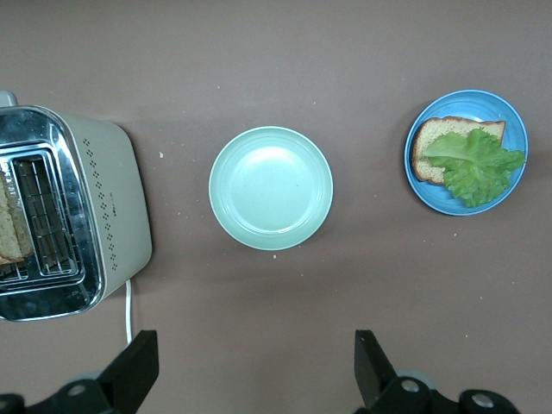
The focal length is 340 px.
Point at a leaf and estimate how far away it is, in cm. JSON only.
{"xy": [476, 159], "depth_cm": 51.0}
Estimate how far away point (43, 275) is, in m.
0.39
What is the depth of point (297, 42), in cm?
52.4
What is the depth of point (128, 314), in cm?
58.2
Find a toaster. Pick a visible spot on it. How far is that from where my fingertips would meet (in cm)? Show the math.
Where the fingertips would meet: pixel (257, 337), depth ≈ 16.4 cm
Toaster: pixel (113, 216), depth ≈ 43.4 cm
Forward = object depth - fingertip depth = 43.4 - 16.4 = 27.0 cm
Right of the fingertips ≈ -20.6 cm
Down from the fingertips ≈ -5.5 cm
Total distance = sqrt(forward^2 + right^2 + down^2) = sqrt(27.0^2 + (-20.6)^2 + (-5.5)^2) = 34.4 cm
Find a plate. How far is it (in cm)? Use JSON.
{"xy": [449, 196], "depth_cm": 55.1}
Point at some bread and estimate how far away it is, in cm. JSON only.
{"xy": [422, 141], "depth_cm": 52.6}
